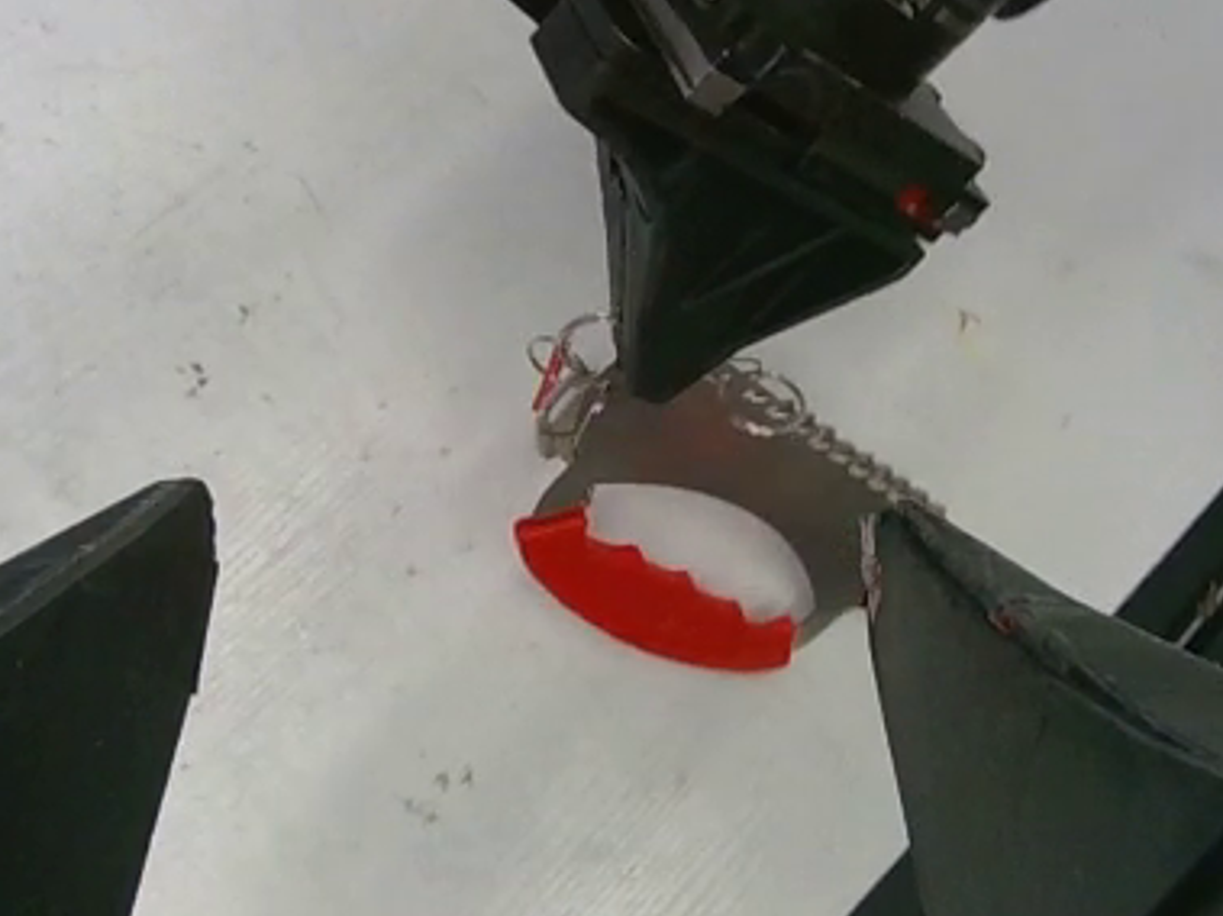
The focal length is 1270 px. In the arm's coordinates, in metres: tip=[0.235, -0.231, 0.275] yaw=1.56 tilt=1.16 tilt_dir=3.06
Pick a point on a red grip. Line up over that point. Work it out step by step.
Red grip: at (637, 601)
Spot straight below the gripper: (437, 642)
Offset right in the picture: about 0.061 m
Offset up in the picture: about 0.013 m
Picture right, in the arm's axes = (cos(yaw), sin(yaw)) = (cos(1.56), sin(1.56)) = (0.011, 1.000)
Picture up, in the arm's axes = (-sin(yaw), cos(yaw)) = (-1.000, 0.011)
Move = offset right * picture right + offset up * picture up = 0.061 * (0.011, 1.000) + 0.013 * (-1.000, 0.011) = (-0.012, 0.061) m
Target = tip + move = (0.235, -0.231) + (-0.012, 0.061) = (0.223, -0.170) m
Length of the move = sqrt((-0.012)^2 + 0.061^2) = 0.062 m
Already lined up (within 0.02 m)? 0.062 >= 0.02, so no
